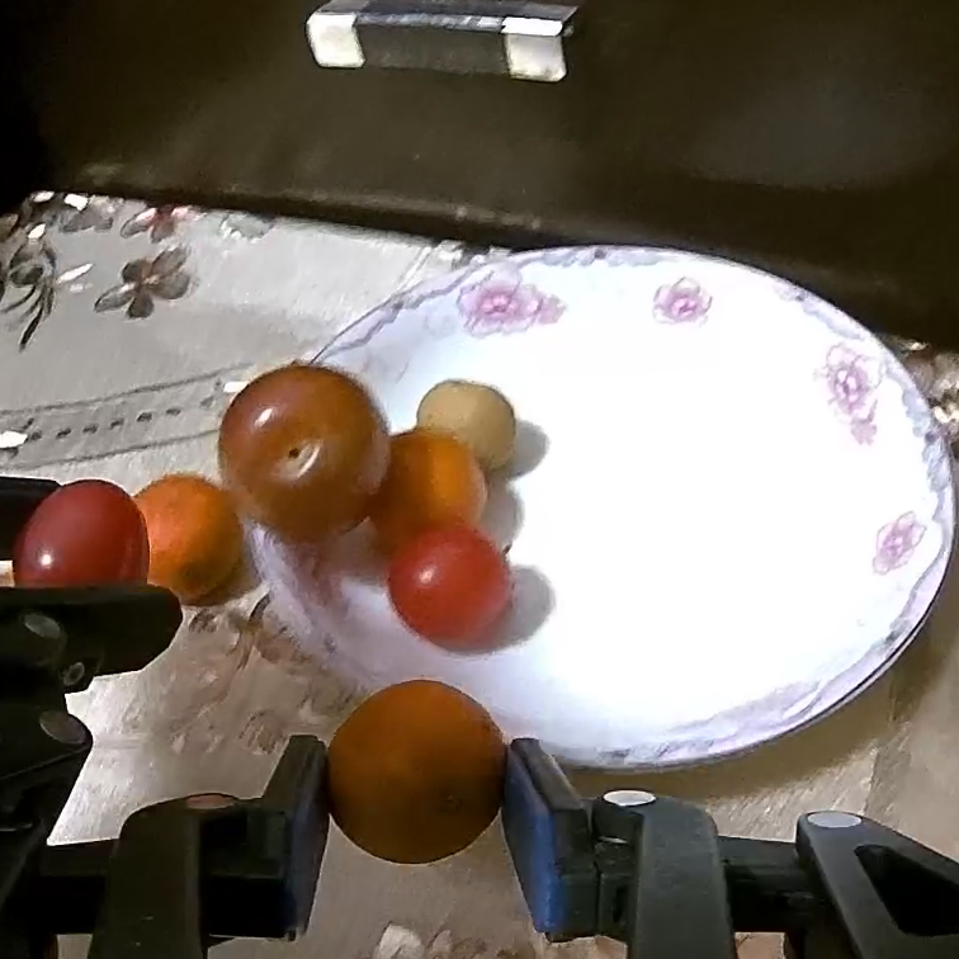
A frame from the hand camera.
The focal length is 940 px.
comparing the small red tomato at <448, 585> and the large brownish-red tomato at <301, 450>, the one that's actually smaller is the small red tomato.
In this photo, the way the white floral plate at <768, 398> must go, left or right, to reach the small pale fruit at <466, 423> is left.
Left/right direction to push the large brownish-red tomato at <301, 450> to the white floral plate at <768, 398>: right.
Vertical direction in the photo, the orange fruit at <414, 770> to the small red tomato at <448, 585>: up.
Looking at the image, the small pale fruit at <466, 423> is positioned relative to the orange fruit at <414, 770> in this vertical direction: up.
the depth move for the large brownish-red tomato at <301, 450> to reach the orange fruit at <414, 770>, relative to the camera, is closer
Left/right direction to push the white floral plate at <768, 398> to the small red tomato at <448, 585>: left.
